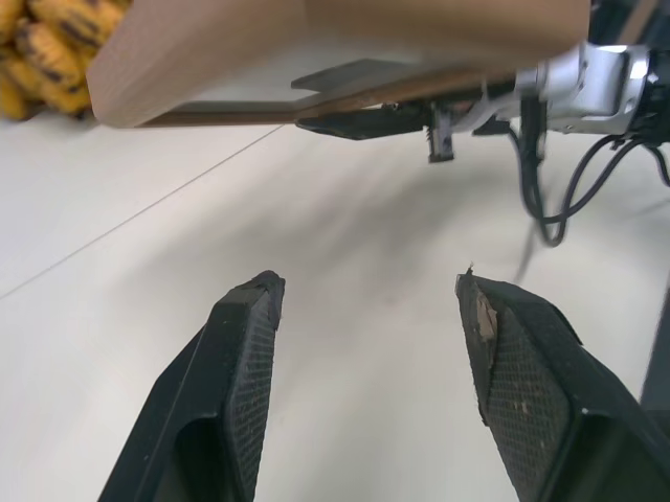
Between the spot at x=67, y=30 and the spot at x=5, y=92, what's the distance in inches? Roughly is fine.
approximately 6 inches
What is the depth value of the spot at x=522, y=115 in inches? Roughly is fine.
approximately 10 inches
is the camera less than 4 inches away from the spot at x=155, y=402
yes
Which lies at the greater depth: the spot at x=5, y=92 or the spot at x=67, y=30?
the spot at x=5, y=92
how far apart the spot at x=155, y=402 and the spot at x=522, y=115
(Unit: inches) Roughly is fine.
approximately 10 inches
Work out how far the spot at x=105, y=30 is from the spot at x=248, y=475. (Unit: inches) Roughly is fine.
approximately 20 inches
the camera and the spot at x=248, y=475 less than 1.6 inches apart?
no
Where along the depth axis is the spot at x=105, y=30, counting from the camera in inches? Roughly is fine.
approximately 17 inches
